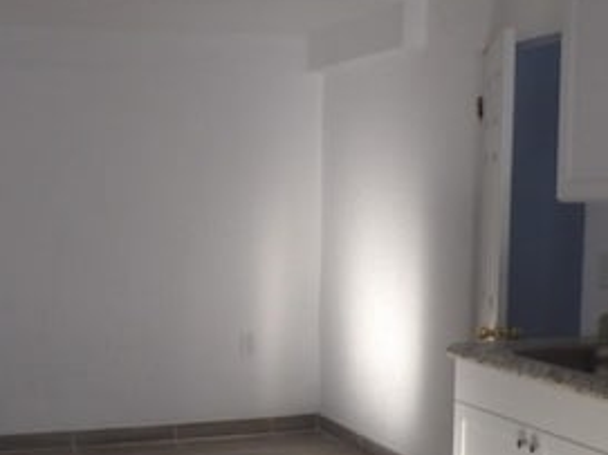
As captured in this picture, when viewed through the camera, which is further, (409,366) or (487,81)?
(409,366)

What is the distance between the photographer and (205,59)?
20.3ft

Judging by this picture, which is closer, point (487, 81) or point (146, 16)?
point (487, 81)

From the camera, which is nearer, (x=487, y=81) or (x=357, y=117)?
(x=487, y=81)

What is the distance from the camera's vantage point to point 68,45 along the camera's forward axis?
5863 millimetres

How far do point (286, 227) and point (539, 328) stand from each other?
7.77 feet

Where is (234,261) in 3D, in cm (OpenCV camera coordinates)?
(-43, 21, 628)

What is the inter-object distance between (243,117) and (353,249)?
1.05m

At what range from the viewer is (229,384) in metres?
6.28

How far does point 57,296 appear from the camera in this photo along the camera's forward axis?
19.2ft

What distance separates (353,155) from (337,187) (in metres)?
0.28

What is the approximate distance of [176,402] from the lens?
6138mm

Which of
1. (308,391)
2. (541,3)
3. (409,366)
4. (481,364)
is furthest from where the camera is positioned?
(308,391)

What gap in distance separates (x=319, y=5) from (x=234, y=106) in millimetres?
1119

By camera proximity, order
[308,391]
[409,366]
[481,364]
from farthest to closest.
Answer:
[308,391] → [409,366] → [481,364]

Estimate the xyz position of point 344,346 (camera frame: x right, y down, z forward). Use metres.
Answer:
(0.24, 0.71, 6.17)

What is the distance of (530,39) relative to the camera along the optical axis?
4377 mm

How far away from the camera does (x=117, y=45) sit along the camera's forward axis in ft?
19.6

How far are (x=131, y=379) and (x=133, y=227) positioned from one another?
35.8 inches

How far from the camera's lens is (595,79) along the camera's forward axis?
3481 millimetres

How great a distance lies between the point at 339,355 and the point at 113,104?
2.00 m

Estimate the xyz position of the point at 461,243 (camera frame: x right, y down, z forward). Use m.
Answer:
(0.72, 0.08, 4.92)

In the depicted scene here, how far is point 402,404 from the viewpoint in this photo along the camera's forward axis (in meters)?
5.45
